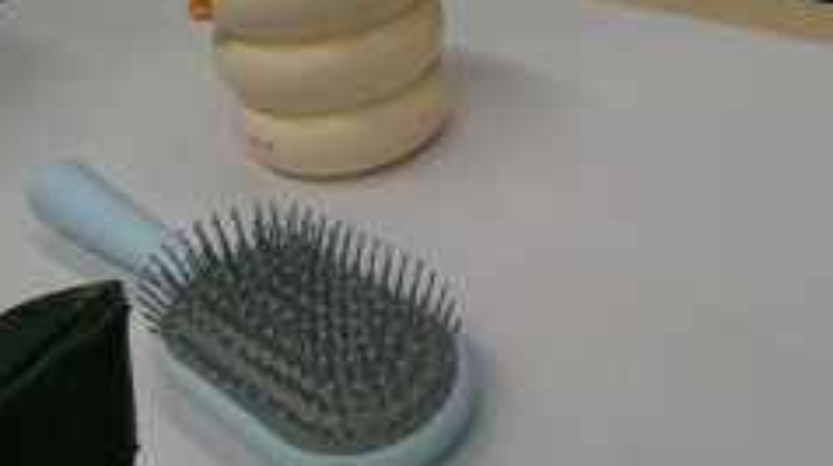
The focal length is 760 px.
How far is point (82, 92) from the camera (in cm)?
44.5
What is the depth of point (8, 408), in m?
0.066
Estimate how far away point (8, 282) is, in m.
0.311
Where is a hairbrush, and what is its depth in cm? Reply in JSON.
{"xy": [309, 345], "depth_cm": 21.8}
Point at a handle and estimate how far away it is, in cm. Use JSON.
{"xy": [78, 204], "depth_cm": 30.3}
